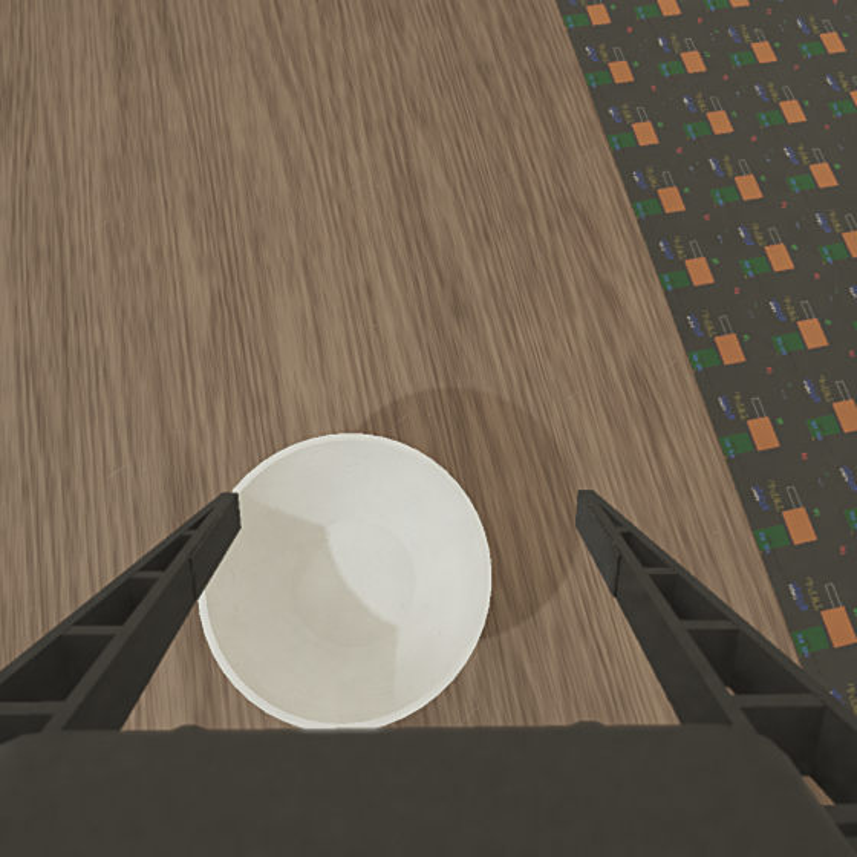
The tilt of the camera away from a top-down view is 18 deg.
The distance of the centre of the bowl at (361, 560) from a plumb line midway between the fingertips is 0.025m.
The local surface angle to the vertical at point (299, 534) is 37 deg.
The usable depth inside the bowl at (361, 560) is 0.047m.
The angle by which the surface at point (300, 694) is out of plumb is 29 deg.
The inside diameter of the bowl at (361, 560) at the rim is 0.118m.
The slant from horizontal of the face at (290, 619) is 52 deg.
